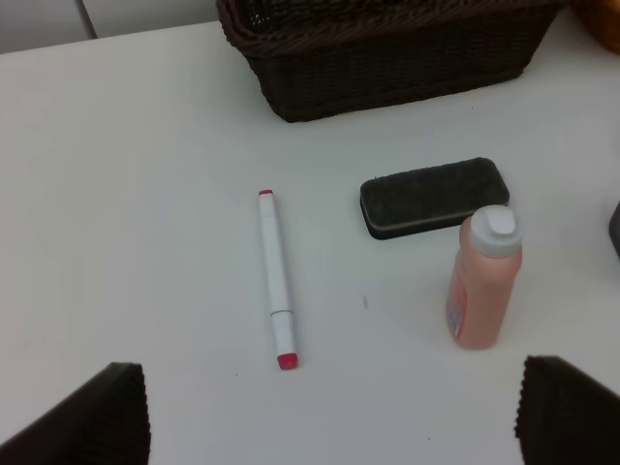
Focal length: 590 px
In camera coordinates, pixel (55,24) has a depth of 0.662 m.
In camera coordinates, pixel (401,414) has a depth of 0.368 m.
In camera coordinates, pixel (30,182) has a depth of 0.509 m.
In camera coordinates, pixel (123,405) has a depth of 0.109 m.
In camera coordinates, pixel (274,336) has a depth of 0.393 m.
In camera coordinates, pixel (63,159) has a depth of 0.524 m.
